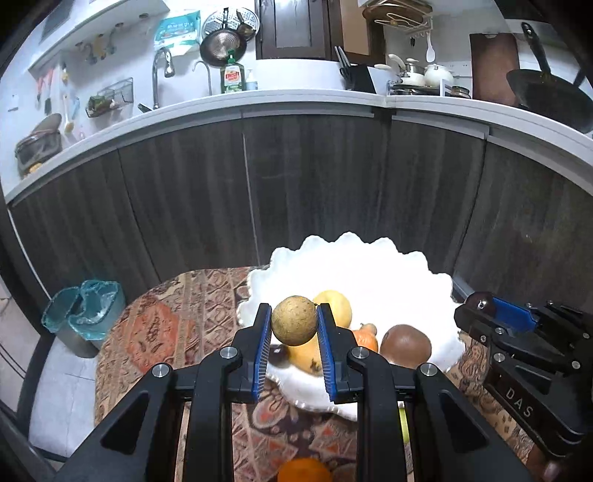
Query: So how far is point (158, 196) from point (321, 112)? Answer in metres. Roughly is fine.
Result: approximately 0.55 metres
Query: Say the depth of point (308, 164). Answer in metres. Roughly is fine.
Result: approximately 0.65 metres
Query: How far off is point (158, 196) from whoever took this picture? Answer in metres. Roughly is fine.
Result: approximately 0.60 metres
